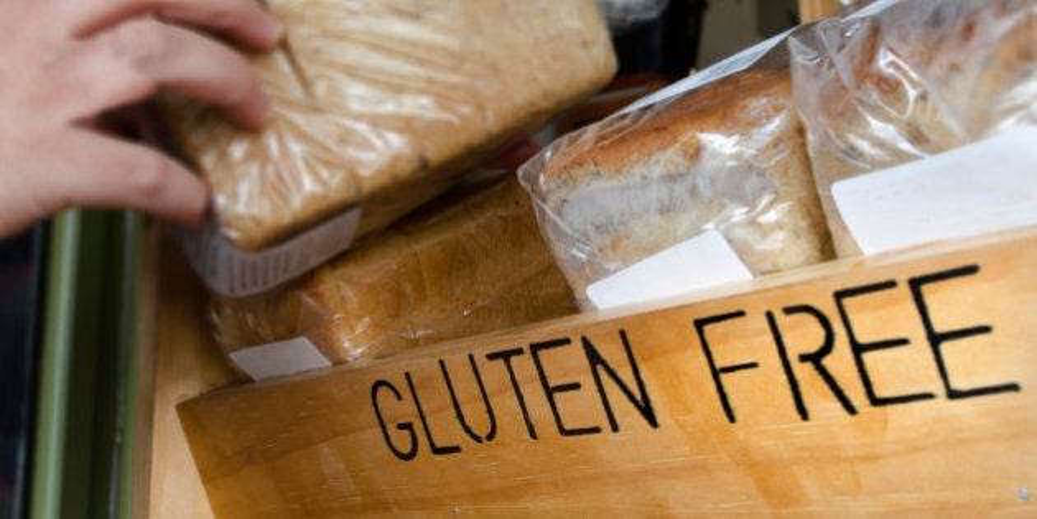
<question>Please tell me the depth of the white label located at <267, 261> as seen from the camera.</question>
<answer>around 24.6 inches</answer>
